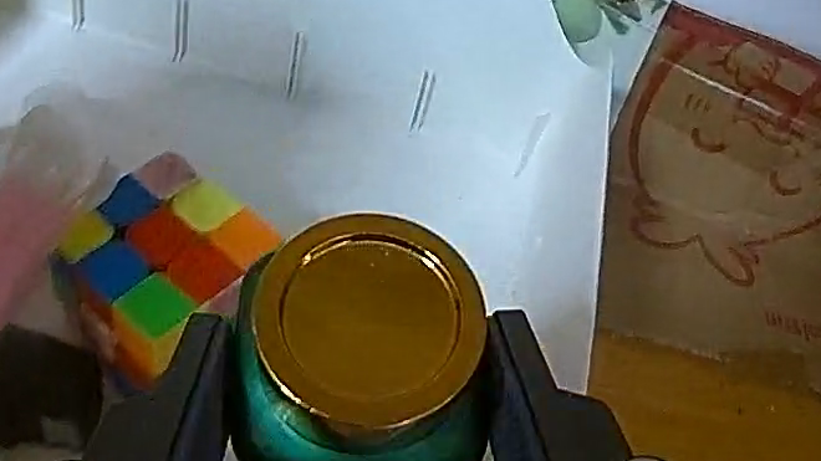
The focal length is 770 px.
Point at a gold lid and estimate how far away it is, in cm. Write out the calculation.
Pixel: (365, 308)
Edge pixels: (277, 385), (461, 258)
Size in pixels = sqrt((461 - 277)^2 + (385 - 258)^2) = 224 px
Actual size ≈ 3.0 cm
Distance = focal length * actual size / size in pixels = 770 * 3.0 / 224 = 10.3 cm
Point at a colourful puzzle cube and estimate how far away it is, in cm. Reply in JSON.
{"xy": [164, 252], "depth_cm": 21.9}
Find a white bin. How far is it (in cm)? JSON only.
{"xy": [331, 72], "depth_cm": 34.9}
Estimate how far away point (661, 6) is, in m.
0.28
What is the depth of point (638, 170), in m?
0.34
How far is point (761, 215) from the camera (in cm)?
33.7
